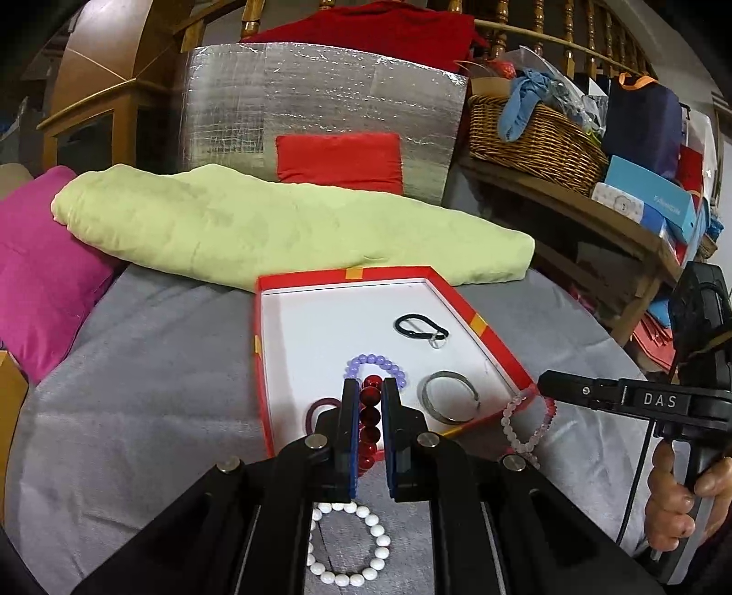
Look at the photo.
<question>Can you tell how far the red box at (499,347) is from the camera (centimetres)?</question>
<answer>30.8cm</answer>
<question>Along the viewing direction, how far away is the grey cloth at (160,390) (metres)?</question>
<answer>0.218m</answer>
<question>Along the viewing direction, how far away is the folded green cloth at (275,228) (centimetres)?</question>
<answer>38.3cm</answer>
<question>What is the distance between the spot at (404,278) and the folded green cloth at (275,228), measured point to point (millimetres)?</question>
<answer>211mm</answer>
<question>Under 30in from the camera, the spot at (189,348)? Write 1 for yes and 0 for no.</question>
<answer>1</answer>
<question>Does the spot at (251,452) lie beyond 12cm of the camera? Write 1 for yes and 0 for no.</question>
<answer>1</answer>
